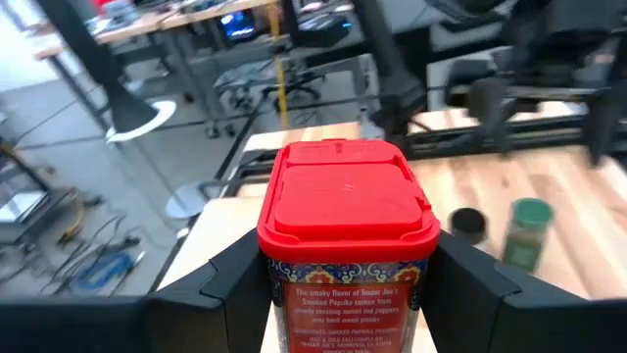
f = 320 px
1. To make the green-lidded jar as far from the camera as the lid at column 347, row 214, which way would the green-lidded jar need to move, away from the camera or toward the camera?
toward the camera
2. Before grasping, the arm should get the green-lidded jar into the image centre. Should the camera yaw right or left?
right
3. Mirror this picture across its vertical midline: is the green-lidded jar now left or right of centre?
left
